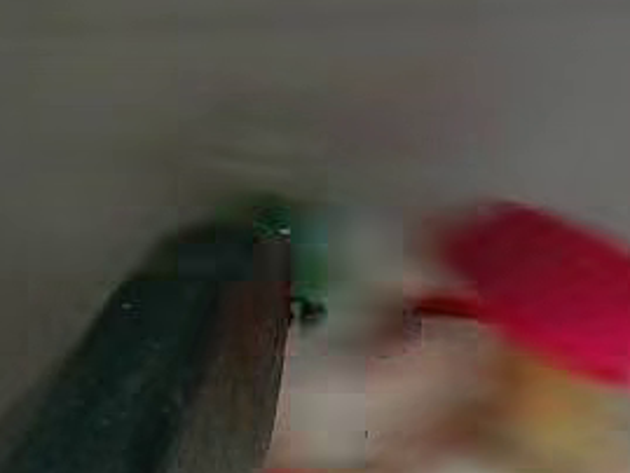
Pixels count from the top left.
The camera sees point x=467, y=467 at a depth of 29.1 cm.
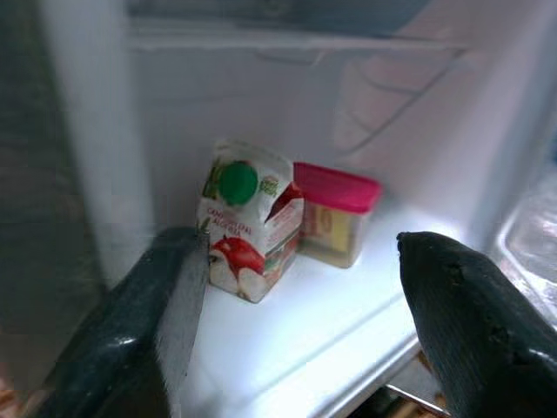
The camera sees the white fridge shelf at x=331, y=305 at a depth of 28.8 cm.
